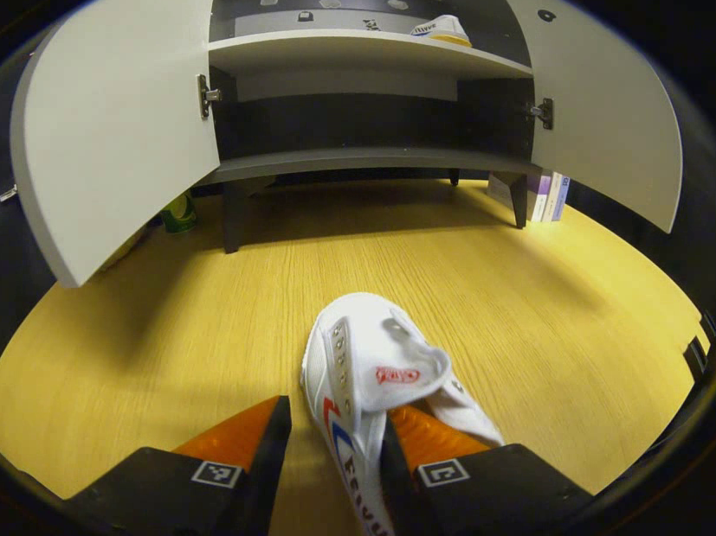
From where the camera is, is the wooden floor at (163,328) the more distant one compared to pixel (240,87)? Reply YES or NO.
NO

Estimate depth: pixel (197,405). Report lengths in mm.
Close to 167 mm.

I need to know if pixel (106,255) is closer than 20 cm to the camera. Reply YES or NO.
YES

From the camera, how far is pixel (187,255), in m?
I'd say 0.356 m.

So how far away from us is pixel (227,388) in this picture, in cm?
It's 18.5 cm away.

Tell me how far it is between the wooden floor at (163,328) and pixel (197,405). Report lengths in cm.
They're about 11.7 cm apart.

